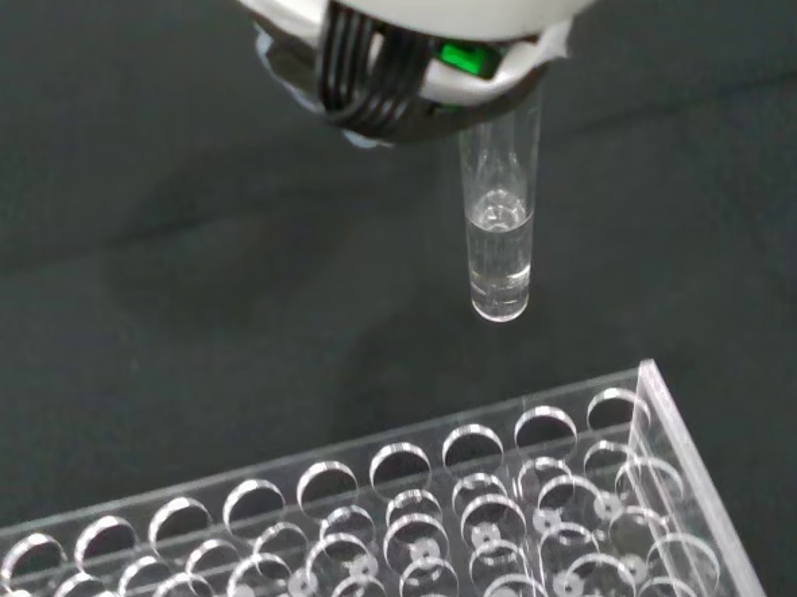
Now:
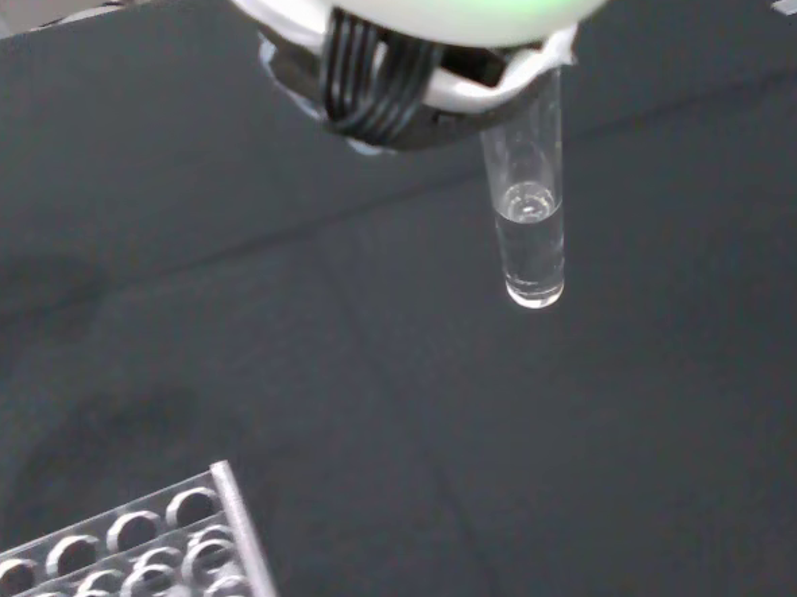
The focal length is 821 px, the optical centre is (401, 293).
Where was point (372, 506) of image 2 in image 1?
[794, 447]
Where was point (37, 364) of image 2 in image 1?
[370, 236]
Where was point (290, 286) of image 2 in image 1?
[659, 174]
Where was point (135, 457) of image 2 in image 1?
[486, 349]
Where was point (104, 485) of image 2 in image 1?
[453, 376]
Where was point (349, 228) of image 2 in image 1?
[730, 112]
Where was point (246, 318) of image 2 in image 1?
[605, 207]
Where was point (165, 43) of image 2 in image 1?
out of view
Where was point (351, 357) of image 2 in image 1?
[746, 264]
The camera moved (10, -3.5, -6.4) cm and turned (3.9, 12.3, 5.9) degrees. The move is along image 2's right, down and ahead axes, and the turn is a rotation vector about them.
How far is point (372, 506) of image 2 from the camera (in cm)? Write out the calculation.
In image 1: (794, 447)
Lens distortion: small
Corrected for the turn = (794, 447) rotated by (-3.9, -12.3, -5.9) degrees = (614, 462)
Disparity in x = 614 - 372 = 242 px
Pixels from centre = 614 - 401 = 213 px
Depth = (focal length * move right - pixels from centre * move ahead) / disparity = (821 * 10 - 213 * (-6.4)) / 242 = (8210 - (-1363.2)) / 242 = 9573.2 / 242 = 39.6 cm
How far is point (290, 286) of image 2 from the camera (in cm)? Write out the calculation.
In image 1: (659, 174)
Lens distortion: small
Corrected for the turn = (659, 174) rotated by (-3.9, -12.3, -5.9) degrees = (464, 219)
Disparity in x = 464 - 290 = 174 px
Pixels from centre = 464 - 401 = 63 px
Depth = (focal length * move right - pixels from centre * move ahead) / disparity = (821 * 10 - 63 * (-6.4)) / 174 = (8210 - (-403.2)) / 174 = 8613.2 / 174 = 49.5 cm
